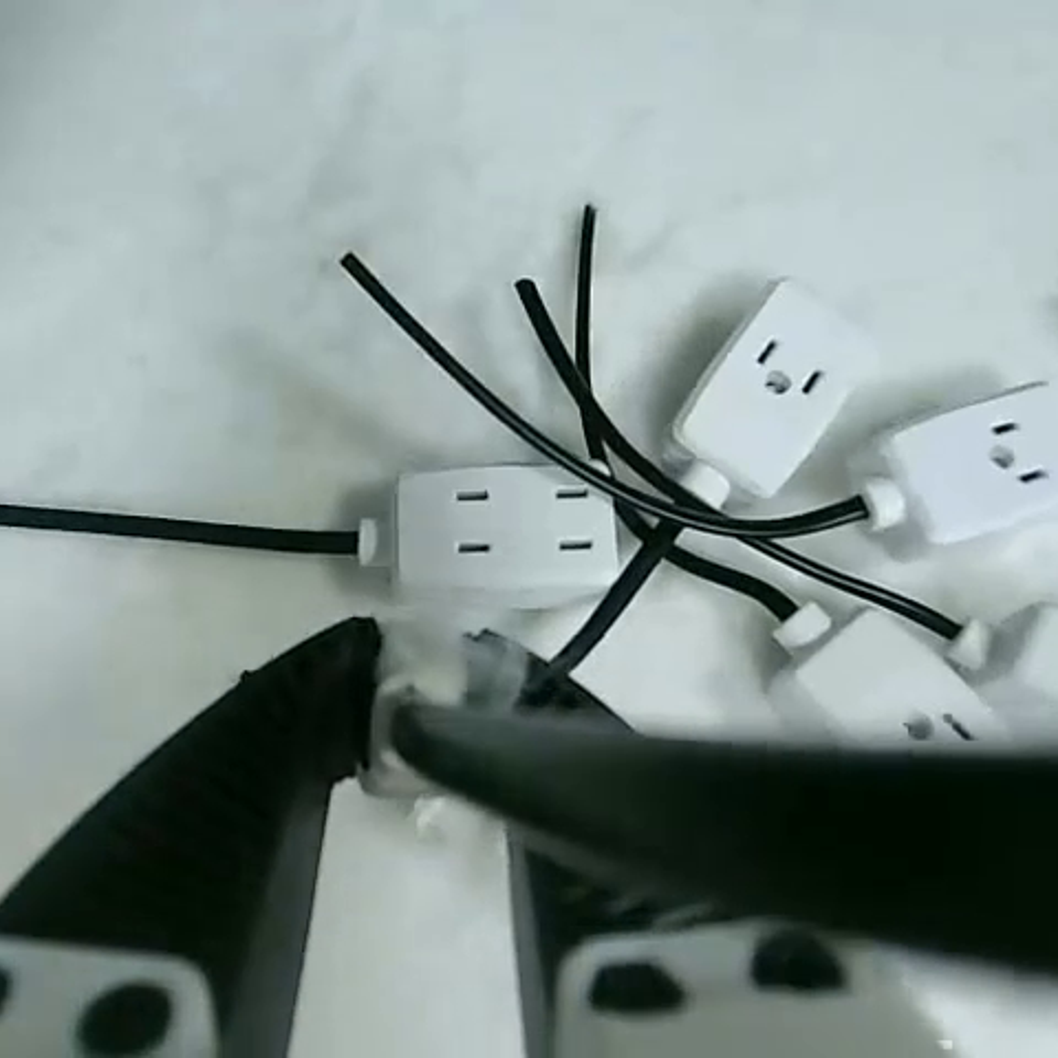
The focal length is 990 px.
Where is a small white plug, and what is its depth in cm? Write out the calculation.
Location: (501, 538)
Endpoints: (395, 536), (616, 536)
Size in pixels = 616 - 395 = 221 px
Actual size ≈ 4.7 cm
Depth = focal length × actual size / size in pixels = 990 × 4.7 / 221 = 21.1 cm
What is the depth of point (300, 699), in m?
0.12
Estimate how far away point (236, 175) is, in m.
0.26
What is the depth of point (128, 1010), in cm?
7.2
